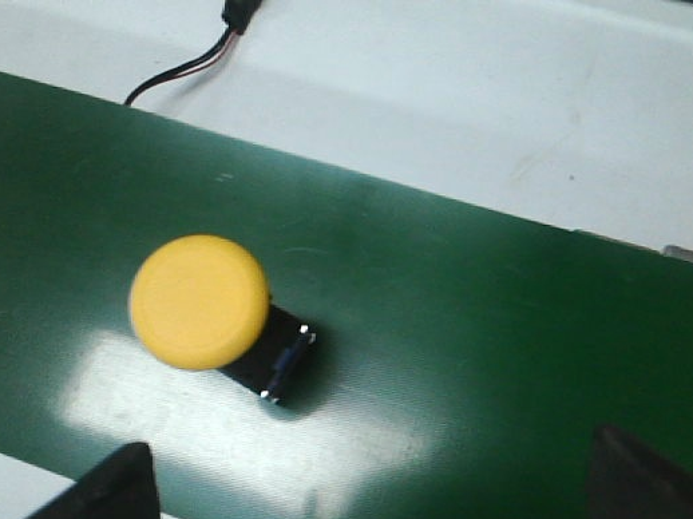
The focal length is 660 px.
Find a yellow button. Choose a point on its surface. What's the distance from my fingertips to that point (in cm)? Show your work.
Where the fingertips would meet: at (383, 486), depth ≈ 11.7 cm
Yellow button: at (200, 294), depth ≈ 17.1 cm
Forward = object depth − fingertip depth = 17.1 − 11.7 = 5.4 cm
Right of the fingertips ≈ -4.6 cm
Down from the fingertips ≈ -3.5 cm
Total distance = √(forward² + right² + down²) = √(5.4² + (-4.6)² + (-3.5)²) = 7.9 cm
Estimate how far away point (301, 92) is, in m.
0.356
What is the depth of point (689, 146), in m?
0.335
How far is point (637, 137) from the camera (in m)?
0.338
